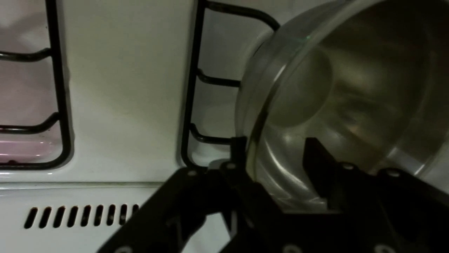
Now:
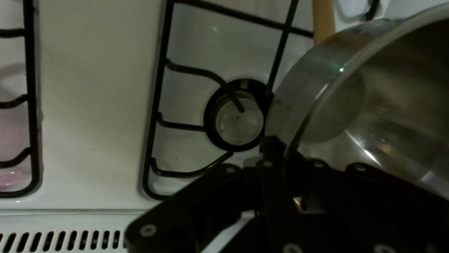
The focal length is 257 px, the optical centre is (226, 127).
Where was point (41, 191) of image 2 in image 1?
[74, 162]
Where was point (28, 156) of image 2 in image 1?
[57, 122]
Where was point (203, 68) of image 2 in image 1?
[249, 10]
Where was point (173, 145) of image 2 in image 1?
[214, 107]
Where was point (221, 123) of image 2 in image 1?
hidden
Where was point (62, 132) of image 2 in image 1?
[91, 94]
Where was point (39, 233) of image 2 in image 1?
[75, 207]
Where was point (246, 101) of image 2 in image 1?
hidden
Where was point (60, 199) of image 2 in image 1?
[95, 171]
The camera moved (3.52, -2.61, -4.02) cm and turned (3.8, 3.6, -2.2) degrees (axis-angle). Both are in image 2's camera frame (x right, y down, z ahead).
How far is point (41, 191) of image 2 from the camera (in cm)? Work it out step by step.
In image 1: (74, 162)
Lens distortion: small
With the camera's turn undone = (74, 162) rotated by (-3.8, -3.6, 2.2) degrees = (48, 175)
Parallax in y = 175 − 191 = -16 px
Pixels from centre = 175 − 127 = 48 px
Depth = (focal length × move down − pixels from centre × move ahead) / parallax = (257 × (-2.61) − 48 × (-4.02)) / (-16) = (-670.77 − (-192.96)) / (-16) = -477.81 / (-16) = 29.9 cm
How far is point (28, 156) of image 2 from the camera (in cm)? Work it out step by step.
In image 1: (57, 122)
Lens distortion: small
With the camera's turn undone = (57, 122) rotated by (-3.8, -3.6, 2.2) degrees = (33, 132)
Parallax in y = 132 − 156 = -24 px
Pixels from centre = 132 − 127 = 5 px
Depth = (focal length × move down − pixels from centre × move ahead) / parallax = (257 × (-2.61) − 5 × (-4.02)) / (-24) = (-670.77 − (-20.1)) / (-24) = -650.67 / (-24) = 27.1 cm
